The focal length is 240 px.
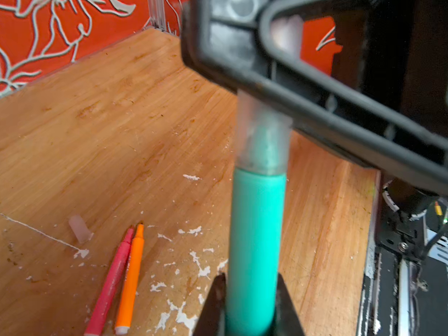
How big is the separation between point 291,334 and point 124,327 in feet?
0.918

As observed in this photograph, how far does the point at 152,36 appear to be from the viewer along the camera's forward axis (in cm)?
70.9

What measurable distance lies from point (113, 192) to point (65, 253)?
3.71 inches

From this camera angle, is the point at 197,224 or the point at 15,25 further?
the point at 15,25

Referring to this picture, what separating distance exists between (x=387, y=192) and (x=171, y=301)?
37.4 cm

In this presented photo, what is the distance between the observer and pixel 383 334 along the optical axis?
301 mm

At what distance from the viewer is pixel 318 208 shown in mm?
396

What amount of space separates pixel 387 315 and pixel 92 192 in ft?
1.471

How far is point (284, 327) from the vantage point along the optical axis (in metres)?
0.068

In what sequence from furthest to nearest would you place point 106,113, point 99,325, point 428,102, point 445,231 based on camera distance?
point 106,113, point 445,231, point 99,325, point 428,102

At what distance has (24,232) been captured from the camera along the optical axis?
35.3cm

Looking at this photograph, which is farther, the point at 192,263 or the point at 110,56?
the point at 110,56

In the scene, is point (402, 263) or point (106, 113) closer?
point (402, 263)

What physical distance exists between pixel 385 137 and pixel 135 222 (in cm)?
36.4

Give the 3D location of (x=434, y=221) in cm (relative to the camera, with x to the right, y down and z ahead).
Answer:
(35.4, 8.4, 38.7)

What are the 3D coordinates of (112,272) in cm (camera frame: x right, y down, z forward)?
(-13.4, 11.7, 31.7)

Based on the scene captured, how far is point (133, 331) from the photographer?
29.4 centimetres

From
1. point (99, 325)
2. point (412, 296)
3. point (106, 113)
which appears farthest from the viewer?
point (106, 113)

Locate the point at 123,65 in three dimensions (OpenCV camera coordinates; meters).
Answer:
(-0.246, -0.238, 0.604)

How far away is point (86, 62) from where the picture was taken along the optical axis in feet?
1.971

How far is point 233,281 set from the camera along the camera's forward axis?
0.075 metres

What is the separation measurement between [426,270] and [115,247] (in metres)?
0.445

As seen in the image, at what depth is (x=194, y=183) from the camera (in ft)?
1.354
